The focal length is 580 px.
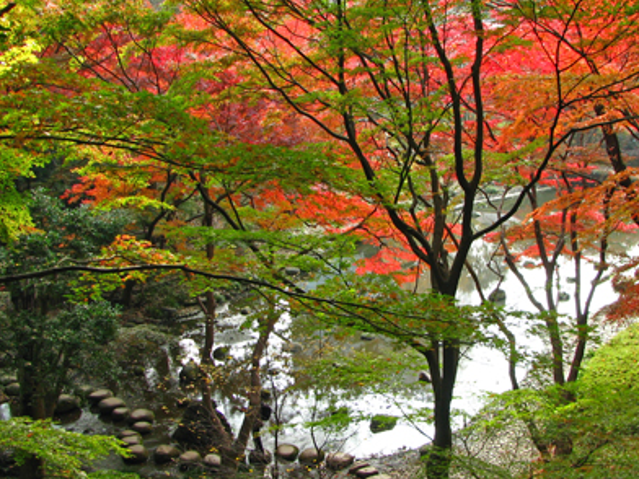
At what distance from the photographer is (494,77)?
661 cm

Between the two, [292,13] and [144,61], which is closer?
[292,13]

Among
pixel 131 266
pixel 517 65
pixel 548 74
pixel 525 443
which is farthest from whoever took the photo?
pixel 525 443

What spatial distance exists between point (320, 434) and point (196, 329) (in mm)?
5917

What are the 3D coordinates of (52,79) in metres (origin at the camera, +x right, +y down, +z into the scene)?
(-1.84, -1.11, 4.23)

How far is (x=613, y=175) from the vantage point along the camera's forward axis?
23.5 feet

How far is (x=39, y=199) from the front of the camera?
1029cm

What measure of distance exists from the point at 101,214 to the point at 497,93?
8119 millimetres

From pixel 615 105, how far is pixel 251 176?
13.8 ft

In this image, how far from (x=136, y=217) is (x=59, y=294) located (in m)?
3.38

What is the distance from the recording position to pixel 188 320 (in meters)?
17.3

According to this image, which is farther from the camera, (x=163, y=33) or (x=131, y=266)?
(x=163, y=33)

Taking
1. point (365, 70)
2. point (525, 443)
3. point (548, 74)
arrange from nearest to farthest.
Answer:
1. point (365, 70)
2. point (548, 74)
3. point (525, 443)

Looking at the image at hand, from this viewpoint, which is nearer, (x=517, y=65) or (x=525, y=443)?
(x=517, y=65)

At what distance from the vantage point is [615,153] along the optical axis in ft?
25.8

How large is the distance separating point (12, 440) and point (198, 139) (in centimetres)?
236

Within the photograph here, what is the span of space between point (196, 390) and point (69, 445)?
8.01 metres

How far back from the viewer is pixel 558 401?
5633 millimetres

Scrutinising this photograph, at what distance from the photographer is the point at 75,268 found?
3.57 meters

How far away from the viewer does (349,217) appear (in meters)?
7.72

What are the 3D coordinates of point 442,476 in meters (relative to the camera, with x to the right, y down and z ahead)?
(1.10, 2.11, 5.09)

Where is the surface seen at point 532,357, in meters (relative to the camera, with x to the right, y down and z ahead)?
(2.37, 1.32, 6.34)

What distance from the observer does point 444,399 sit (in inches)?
222
